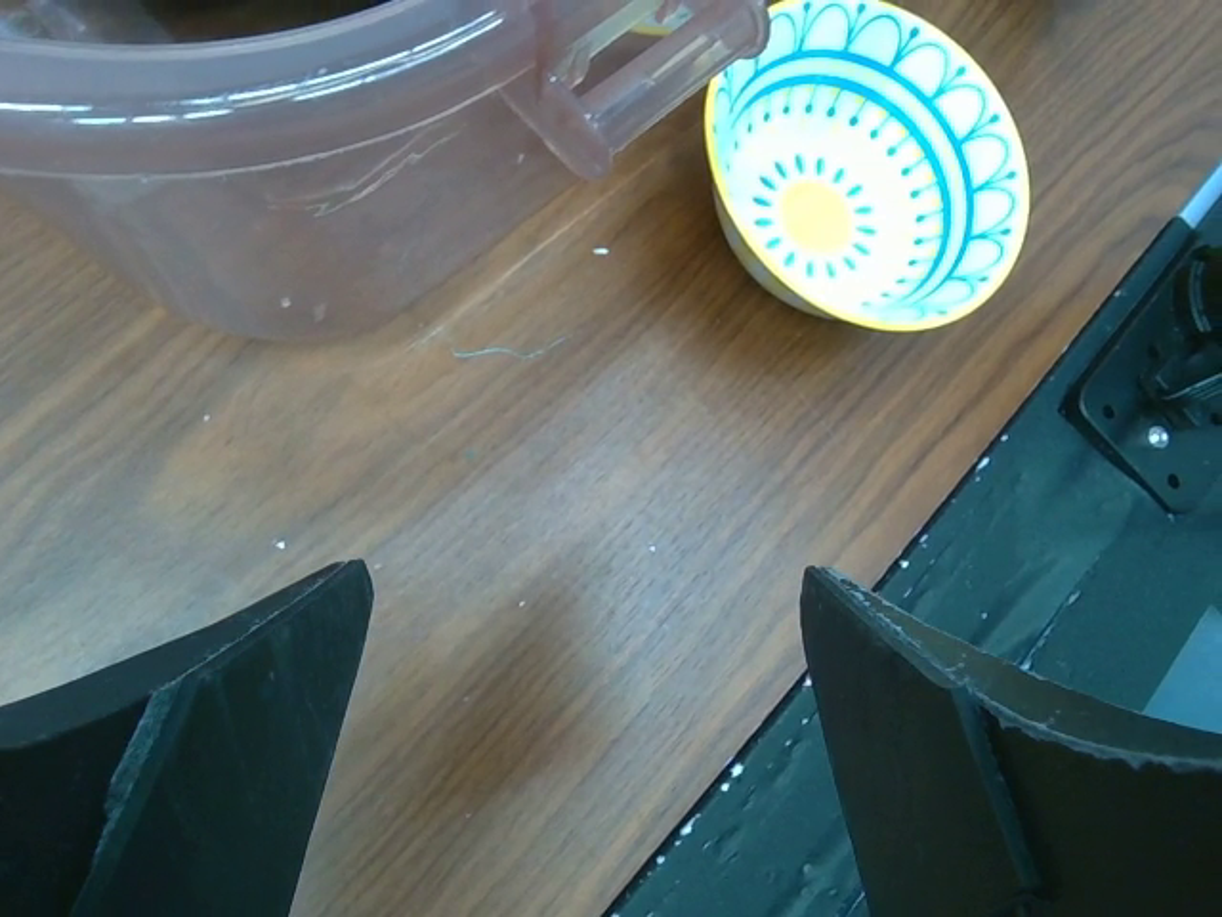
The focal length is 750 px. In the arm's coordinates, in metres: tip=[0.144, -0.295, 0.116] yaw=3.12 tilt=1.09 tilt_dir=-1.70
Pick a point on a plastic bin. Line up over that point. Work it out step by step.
Plastic bin: pixel (298, 123)
Spot straight below the gripper: (528, 609)
Gap right in the image ≈ -0.049 m
Gap up in the image ≈ 0.058 m
Image right, in the arm's axes = (cos(yaw), sin(yaw)) = (cos(3.12), sin(3.12)) = (-1.000, 0.022)
Image up, in the arm's axes = (-sin(yaw), cos(yaw)) = (-0.022, -1.000)
Move = gap right × image right + gap up × image up = -0.049 × (-1.000, 0.022) + 0.058 × (-0.022, -1.000) = (0.048, -0.059) m
Target = tip + move = (0.144, -0.295) + (0.048, -0.059) = (0.192, -0.354) m
Distance to move = √(0.048² + (-0.059)²) = 0.076 m
Lined up before moving (within 0.02 m)? 0.076 ≥ 0.02, so no
